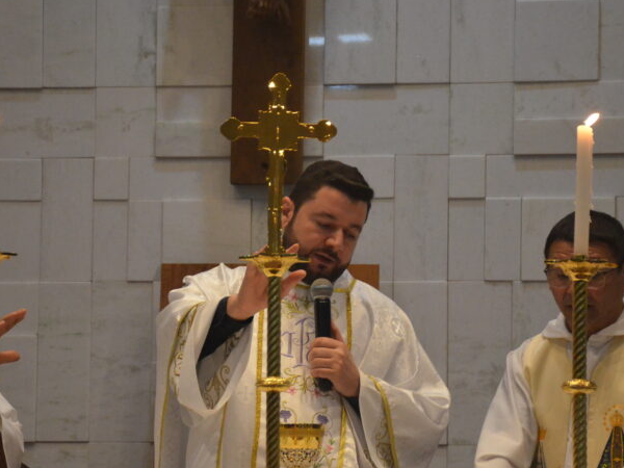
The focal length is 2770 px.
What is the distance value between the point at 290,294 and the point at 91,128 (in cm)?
358

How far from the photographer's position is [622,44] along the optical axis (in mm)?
13590

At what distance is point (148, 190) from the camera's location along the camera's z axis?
45.6 ft

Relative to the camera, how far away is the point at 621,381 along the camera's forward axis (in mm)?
9584

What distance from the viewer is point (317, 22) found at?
1393cm

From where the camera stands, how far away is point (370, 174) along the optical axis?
13712 millimetres

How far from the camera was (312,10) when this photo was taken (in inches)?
549

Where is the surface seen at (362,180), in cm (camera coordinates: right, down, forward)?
(18, -20, 1013)

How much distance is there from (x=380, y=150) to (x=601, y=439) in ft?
14.9

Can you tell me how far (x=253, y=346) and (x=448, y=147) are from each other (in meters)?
3.92

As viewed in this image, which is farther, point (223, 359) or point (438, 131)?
point (438, 131)

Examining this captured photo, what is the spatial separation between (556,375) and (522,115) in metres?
3.88

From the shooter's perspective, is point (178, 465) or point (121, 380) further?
point (121, 380)

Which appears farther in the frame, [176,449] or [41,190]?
[41,190]

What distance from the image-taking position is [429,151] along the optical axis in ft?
45.2

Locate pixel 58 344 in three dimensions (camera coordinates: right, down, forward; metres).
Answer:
(-1.26, 0.55, 13.73)

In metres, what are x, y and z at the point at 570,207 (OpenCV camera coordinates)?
(1.26, -0.13, 13.53)

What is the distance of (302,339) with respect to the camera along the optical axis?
33.9ft

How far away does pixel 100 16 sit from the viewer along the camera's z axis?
14064 mm

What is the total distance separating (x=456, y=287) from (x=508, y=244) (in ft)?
1.08

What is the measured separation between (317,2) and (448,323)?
1.77 m
